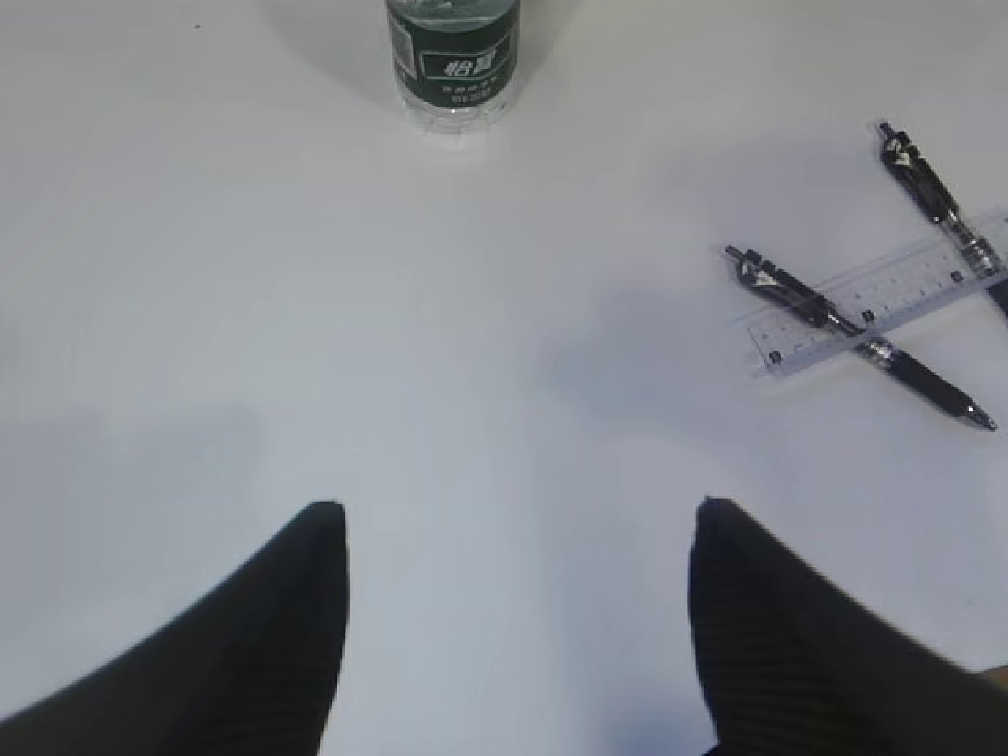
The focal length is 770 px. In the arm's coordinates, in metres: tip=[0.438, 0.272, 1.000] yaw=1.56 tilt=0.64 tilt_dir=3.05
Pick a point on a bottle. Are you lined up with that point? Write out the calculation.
Bottle: at (452, 46)
Going straight down, the gripper lands at: (481, 565)
Offset right in the image ≈ -0.016 m
Offset up in the image ≈ 0.210 m
Image right, in the arm's axes = (cos(yaw), sin(yaw)) = (cos(1.56), sin(1.56)) = (0.011, 1.000)
Image up, in the arm's axes = (-sin(yaw), cos(yaw)) = (-1.000, 0.011)
Move = offset right * image right + offset up * image up = -0.016 * (0.011, 1.000) + 0.210 * (-1.000, 0.011) = (-0.210, -0.014) m
Goal = tip + move = (0.438, 0.272) + (-0.210, -0.014) = (0.228, 0.258) m
Distance to move = sqrt((-0.210)^2 + (-0.014)^2) = 0.210 m
Lined up (within 0.02 m)? 0.210 >= 0.02, so no
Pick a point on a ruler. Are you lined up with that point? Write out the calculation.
Ruler: at (901, 287)
Going straight down, the gripper lands at: (481, 565)
Offset right in the image ≈ 0.205 m
Offset up in the image ≈ 0.133 m
Image right, in the arm's axes = (cos(yaw), sin(yaw)) = (cos(1.56), sin(1.56)) = (0.011, 1.000)
Image up, in the arm's axes = (-sin(yaw), cos(yaw)) = (-1.000, 0.011)
Move = offset right * image right + offset up * image up = 0.205 * (0.011, 1.000) + 0.133 * (-1.000, 0.011) = (-0.131, 0.206) m
Goal = tip + move = (0.438, 0.272) + (-0.131, 0.206) = (0.307, 0.478) m
Distance to move = sqrt((-0.131)^2 + 0.206^2) = 0.244 m
Lined up (within 0.02 m)? 0.244 >= 0.02, so no
